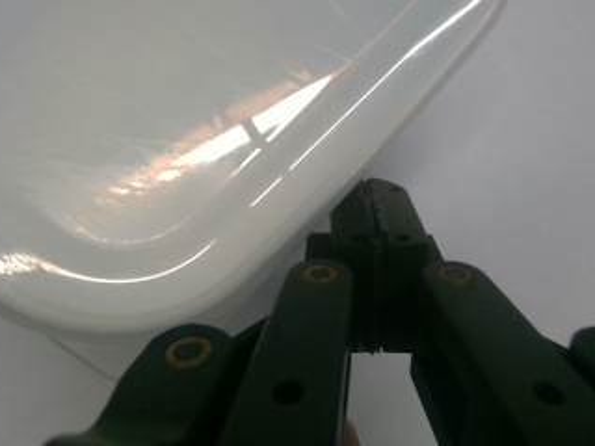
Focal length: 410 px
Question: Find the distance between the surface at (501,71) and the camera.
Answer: 5.8 inches

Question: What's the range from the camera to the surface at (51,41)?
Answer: 5.1 inches

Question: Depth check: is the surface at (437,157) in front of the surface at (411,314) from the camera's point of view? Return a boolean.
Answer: False

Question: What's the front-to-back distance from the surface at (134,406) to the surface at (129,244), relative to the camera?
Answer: 2.5 inches

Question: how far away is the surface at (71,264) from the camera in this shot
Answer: 4.5 inches

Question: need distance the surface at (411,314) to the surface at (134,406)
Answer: 2.2 inches

